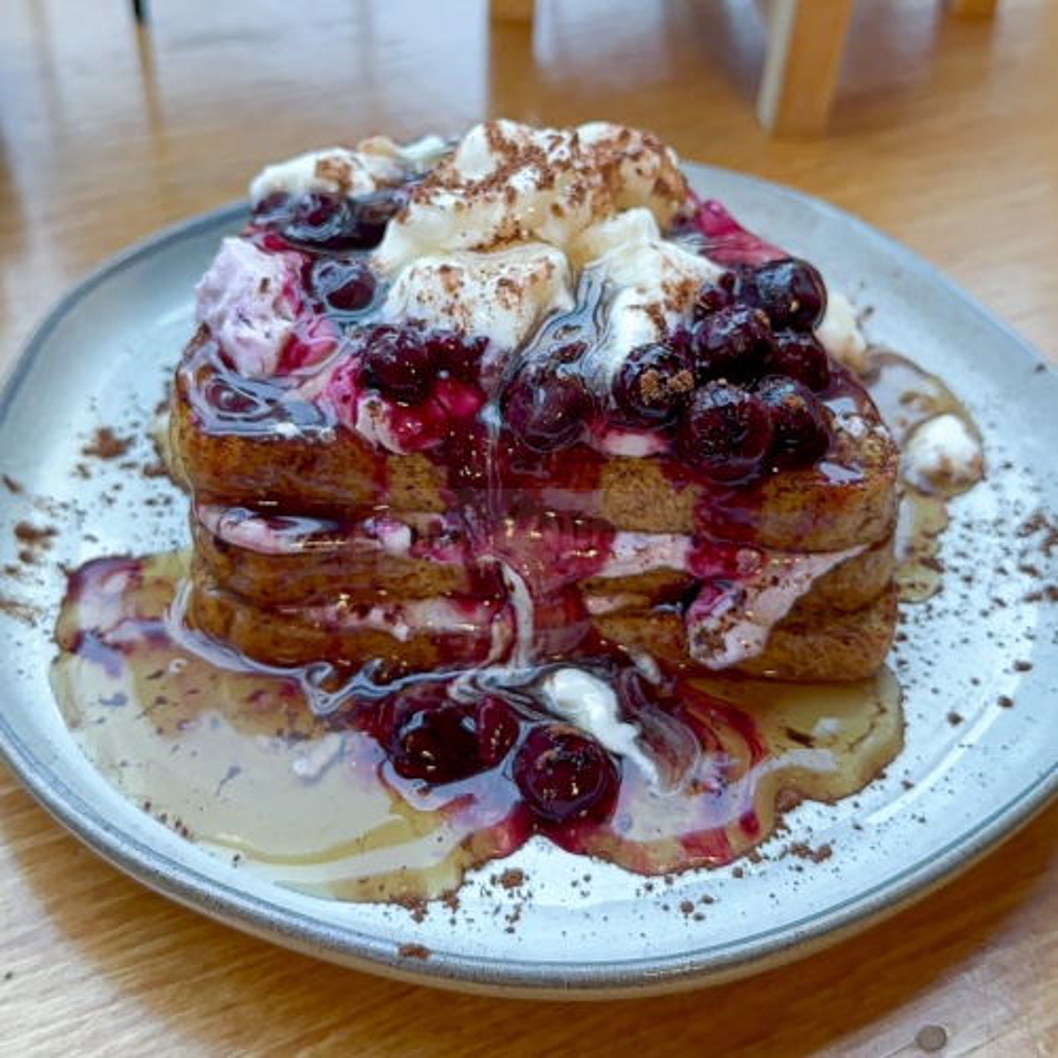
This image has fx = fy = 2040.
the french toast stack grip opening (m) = 0.113
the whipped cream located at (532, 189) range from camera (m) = 0.331
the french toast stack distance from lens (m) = 0.305
